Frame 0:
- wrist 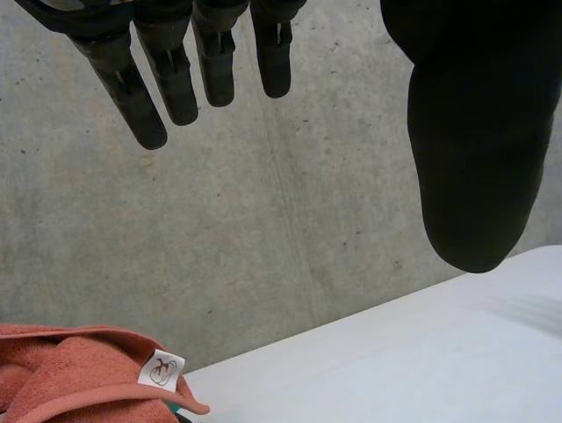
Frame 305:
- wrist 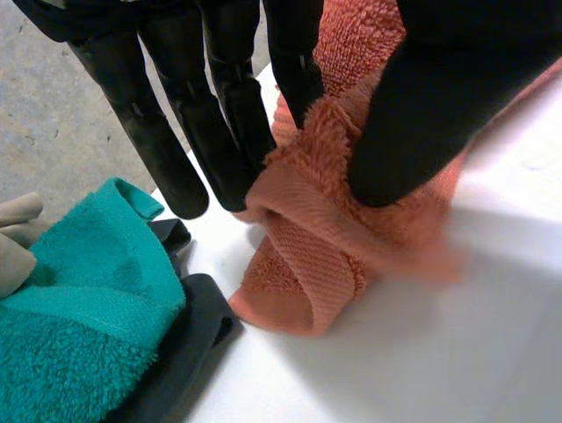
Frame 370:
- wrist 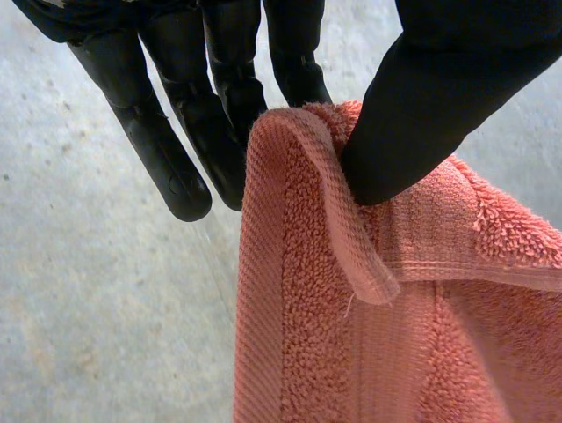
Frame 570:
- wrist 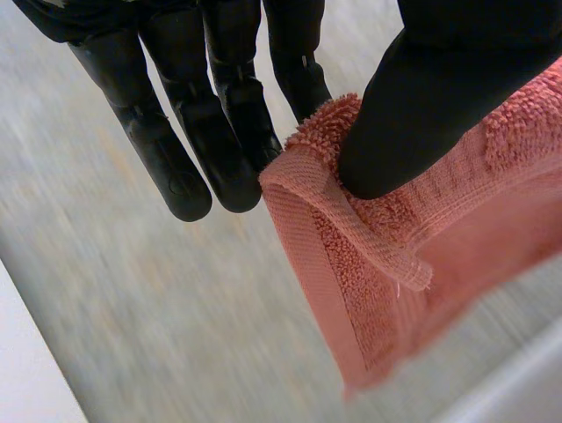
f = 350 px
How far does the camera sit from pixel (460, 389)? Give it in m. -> 0.490 m
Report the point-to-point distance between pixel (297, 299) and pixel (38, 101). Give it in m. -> 0.528 m
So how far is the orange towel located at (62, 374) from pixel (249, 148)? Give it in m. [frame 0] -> 0.504 m
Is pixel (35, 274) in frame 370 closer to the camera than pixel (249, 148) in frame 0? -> yes
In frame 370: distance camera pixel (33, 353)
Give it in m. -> 0.529 m
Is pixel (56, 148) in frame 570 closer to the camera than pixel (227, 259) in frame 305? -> no
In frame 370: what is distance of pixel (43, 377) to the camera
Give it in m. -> 0.525 m
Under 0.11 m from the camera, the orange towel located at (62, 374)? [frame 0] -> no
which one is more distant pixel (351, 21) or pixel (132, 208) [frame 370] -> pixel (351, 21)
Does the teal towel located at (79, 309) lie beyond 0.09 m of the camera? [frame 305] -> yes
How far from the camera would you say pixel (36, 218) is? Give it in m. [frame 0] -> 0.596 m
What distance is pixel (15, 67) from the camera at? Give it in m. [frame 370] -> 0.636 m
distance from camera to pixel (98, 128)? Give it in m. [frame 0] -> 0.619 m
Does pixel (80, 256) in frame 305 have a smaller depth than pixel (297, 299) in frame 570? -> yes
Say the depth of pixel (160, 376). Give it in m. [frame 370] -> 0.582 m
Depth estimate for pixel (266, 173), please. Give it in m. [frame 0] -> 0.700 m
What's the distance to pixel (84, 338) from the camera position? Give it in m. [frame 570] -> 0.497 m
